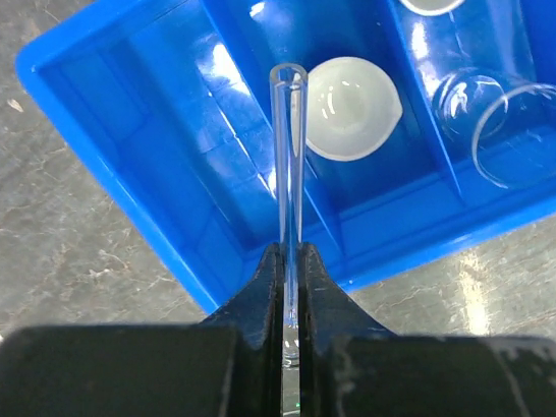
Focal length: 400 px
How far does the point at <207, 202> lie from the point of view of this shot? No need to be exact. 0.30 meters
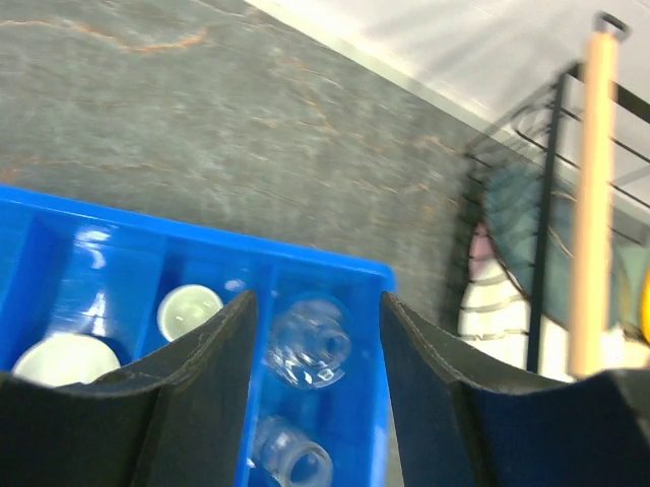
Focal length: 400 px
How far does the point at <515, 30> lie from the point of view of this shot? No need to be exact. 0.40 meters
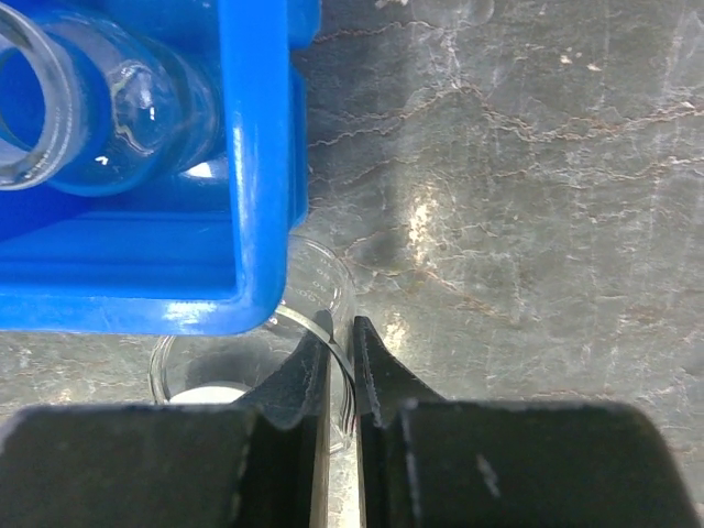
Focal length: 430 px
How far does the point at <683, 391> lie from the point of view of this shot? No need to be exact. 0.19 meters
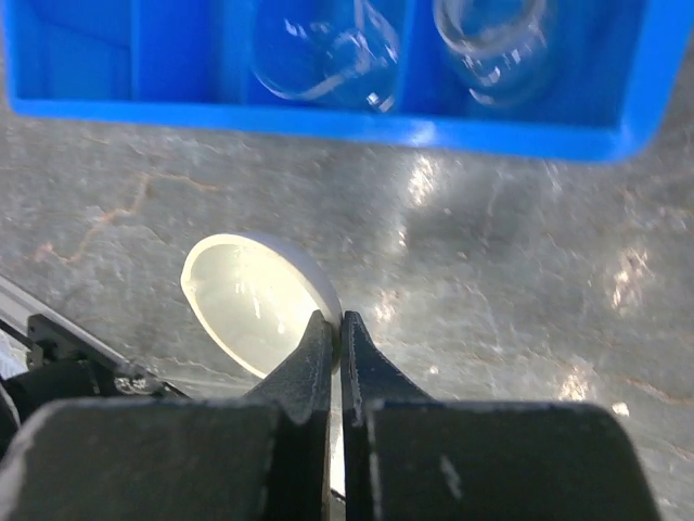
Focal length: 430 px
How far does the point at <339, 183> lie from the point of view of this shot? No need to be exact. 0.27 meters
